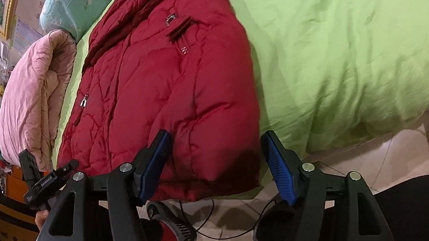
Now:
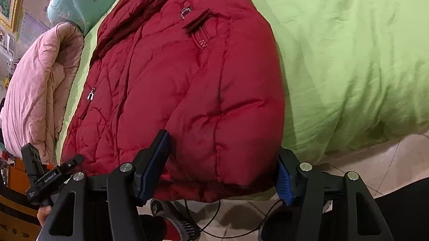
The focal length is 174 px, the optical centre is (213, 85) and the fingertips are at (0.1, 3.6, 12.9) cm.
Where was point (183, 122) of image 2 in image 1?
[168, 125]
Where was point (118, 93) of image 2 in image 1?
[109, 100]
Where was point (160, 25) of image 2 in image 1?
[147, 32]
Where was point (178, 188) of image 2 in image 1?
[167, 188]
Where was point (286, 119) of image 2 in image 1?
[261, 120]
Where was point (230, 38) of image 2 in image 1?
[206, 46]
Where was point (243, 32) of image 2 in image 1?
[218, 39]
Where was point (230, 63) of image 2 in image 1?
[204, 70]
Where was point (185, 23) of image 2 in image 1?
[168, 30]
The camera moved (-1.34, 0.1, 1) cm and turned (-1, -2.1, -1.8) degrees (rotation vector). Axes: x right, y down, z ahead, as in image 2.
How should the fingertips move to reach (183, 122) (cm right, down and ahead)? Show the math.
Match in image 1: (168, 125)
Lens distortion: too large to triangulate
Depth by eye ≈ 11.7 cm
Right of the camera = (x - centre x) · depth / focal length = (183 - 213) · 11.7 / 174 = -2.0 cm
Down from the camera = (y - centre y) · depth / focal length = (122 - 85) · 11.7 / 174 = 2.5 cm
Offset = (right, down, depth) - fingertips = (-2.0, 2.5, 11.7) - (0.1, 3.6, 12.9) = (-2.1, -1.1, -1.2) cm
Between the fingers? maybe
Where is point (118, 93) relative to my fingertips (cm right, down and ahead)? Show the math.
Match in image 1: (109, 100)
Lens distortion: too large to triangulate
Depth by eye ≈ 27.4 cm
Right of the camera ≈ -16.7 cm
Down from the camera ≈ 1.5 cm
Offset = (right, down, depth) - fingertips = (-16.7, 1.5, 27.4) - (0.1, 3.6, 12.9) = (-16.8, -2.1, 14.5) cm
Between the fingers? no
